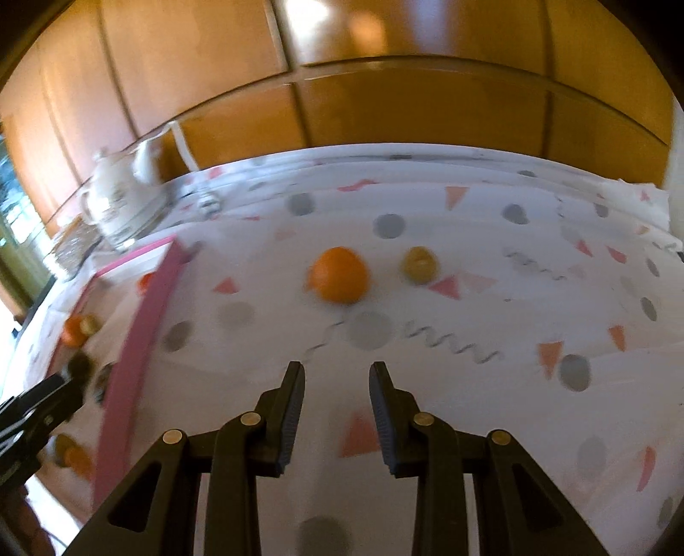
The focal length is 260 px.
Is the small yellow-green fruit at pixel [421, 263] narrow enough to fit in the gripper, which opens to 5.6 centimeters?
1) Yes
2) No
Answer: 1) Yes
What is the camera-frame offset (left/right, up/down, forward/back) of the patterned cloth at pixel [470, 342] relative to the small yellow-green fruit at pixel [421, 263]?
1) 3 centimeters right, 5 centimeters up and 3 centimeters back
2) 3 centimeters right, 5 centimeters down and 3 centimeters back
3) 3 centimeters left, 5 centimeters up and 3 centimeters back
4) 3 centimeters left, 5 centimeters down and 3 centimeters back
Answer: 2) 3 centimeters right, 5 centimeters down and 3 centimeters back
